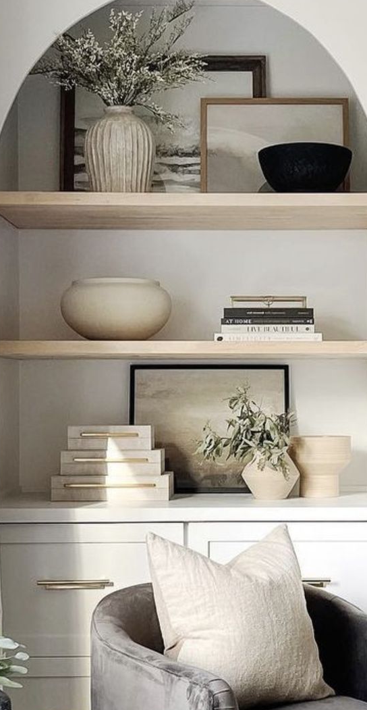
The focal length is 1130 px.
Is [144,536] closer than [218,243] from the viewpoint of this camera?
Yes

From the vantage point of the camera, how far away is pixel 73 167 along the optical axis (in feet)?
11.9

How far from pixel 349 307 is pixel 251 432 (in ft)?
2.16

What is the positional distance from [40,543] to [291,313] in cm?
98

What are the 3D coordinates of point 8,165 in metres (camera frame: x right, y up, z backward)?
(-0.55, 0.60, -3.55)

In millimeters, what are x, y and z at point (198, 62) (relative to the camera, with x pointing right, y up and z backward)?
(46, 920, -3545)

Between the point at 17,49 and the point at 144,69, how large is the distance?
1.21ft

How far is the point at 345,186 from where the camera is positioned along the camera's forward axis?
142 inches

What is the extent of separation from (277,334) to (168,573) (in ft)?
3.12

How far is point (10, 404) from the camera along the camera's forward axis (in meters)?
3.53

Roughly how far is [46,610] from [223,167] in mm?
1485

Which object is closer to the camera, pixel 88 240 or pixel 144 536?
pixel 144 536

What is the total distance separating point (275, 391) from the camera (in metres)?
3.66

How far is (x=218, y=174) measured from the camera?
3606mm

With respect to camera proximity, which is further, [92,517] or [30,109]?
[30,109]

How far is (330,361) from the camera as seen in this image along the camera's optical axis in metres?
3.68

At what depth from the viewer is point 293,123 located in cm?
362

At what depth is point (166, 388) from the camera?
12.0 feet

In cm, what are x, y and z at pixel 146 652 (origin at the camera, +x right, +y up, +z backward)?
(-8, -63, -239)

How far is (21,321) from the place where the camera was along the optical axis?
145 inches

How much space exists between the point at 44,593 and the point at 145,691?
85cm
